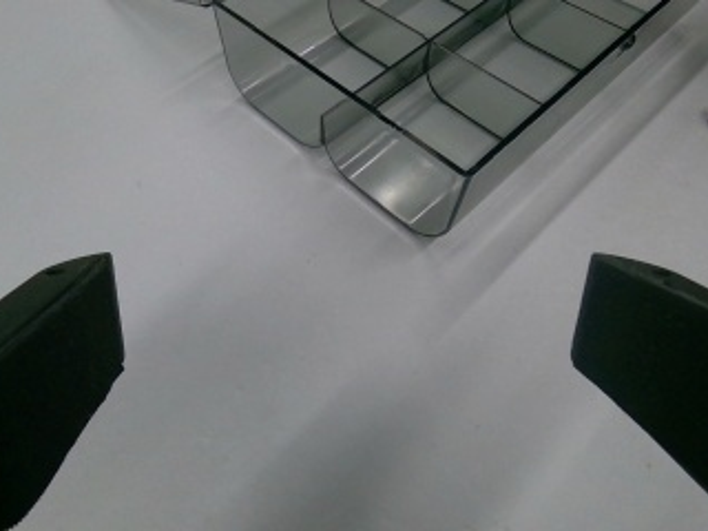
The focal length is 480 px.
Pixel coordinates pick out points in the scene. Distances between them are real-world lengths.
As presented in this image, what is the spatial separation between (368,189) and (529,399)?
95 millimetres

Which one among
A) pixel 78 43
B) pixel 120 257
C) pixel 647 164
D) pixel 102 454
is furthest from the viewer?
pixel 78 43

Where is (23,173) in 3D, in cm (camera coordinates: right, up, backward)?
(-14.0, 3.9, -19.1)

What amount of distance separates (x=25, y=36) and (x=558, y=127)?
26.5 centimetres

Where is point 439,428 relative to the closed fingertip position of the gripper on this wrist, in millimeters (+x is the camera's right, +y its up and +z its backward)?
(26, -42, -35)

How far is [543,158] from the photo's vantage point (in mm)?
203

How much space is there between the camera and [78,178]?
0.19m

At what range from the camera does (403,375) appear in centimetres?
15.7

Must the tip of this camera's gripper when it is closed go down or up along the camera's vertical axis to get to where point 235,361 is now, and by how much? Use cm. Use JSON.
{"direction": "down", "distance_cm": 2.4}

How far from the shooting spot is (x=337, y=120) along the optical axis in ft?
0.56

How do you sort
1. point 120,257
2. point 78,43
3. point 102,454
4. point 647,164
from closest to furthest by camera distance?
point 102,454 → point 120,257 → point 647,164 → point 78,43

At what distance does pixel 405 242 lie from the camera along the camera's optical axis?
18.1 centimetres

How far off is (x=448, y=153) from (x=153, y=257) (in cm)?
12.4

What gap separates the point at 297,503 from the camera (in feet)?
0.45

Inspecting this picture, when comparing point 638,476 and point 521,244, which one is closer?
point 638,476

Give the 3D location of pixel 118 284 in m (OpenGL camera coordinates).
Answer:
(-0.086, -0.007, -0.168)

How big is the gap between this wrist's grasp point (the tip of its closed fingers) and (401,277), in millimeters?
62

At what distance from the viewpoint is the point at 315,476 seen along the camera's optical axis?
14.1 cm

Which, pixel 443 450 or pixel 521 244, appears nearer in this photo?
pixel 443 450

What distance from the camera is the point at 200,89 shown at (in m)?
0.22

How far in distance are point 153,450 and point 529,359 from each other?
122 millimetres

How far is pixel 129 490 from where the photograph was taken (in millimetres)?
136

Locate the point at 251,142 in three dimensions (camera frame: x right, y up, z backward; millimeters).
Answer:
(-44, 53, -202)

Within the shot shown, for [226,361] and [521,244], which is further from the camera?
[521,244]

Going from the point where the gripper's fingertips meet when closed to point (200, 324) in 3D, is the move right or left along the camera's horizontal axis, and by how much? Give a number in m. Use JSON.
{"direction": "left", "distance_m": 0.053}

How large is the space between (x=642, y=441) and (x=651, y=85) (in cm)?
16.0

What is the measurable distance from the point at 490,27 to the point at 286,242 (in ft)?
0.50
